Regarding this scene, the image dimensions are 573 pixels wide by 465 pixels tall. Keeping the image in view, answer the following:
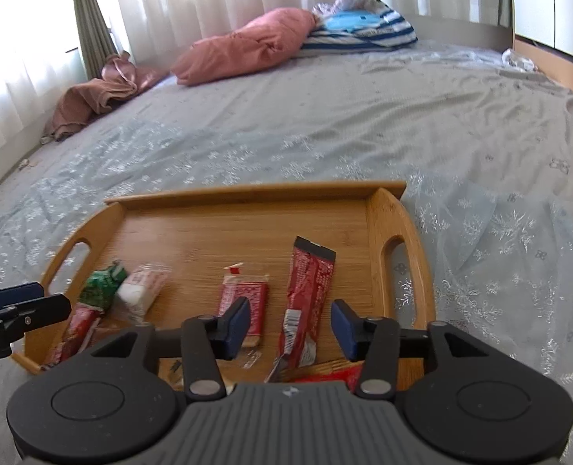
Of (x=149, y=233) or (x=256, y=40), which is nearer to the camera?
(x=149, y=233)

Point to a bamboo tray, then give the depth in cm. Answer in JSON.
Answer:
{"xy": [256, 227], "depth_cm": 28.5}

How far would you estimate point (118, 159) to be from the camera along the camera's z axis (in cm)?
51.7

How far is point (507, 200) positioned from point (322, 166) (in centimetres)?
22.8

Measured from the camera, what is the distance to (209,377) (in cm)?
6.1

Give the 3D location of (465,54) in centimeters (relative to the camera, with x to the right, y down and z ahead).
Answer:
(67.8, -68.3, 80.9)

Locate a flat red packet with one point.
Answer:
(256, 305)

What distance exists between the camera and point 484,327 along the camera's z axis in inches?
6.43

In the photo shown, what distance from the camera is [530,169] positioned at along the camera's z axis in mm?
289

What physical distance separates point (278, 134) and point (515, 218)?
354mm

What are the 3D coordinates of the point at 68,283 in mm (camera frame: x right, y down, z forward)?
(-257, 59, 271)

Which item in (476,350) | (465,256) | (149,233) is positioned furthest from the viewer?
(149,233)

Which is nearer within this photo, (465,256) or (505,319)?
(505,319)

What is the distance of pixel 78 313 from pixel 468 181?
42.9 cm

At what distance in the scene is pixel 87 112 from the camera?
970 millimetres

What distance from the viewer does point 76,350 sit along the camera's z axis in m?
0.19

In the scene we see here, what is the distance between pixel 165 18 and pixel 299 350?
1.78 metres

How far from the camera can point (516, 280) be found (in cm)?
18.7

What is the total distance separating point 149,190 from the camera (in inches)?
15.34

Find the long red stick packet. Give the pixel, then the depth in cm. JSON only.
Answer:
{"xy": [307, 293], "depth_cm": 19.6}
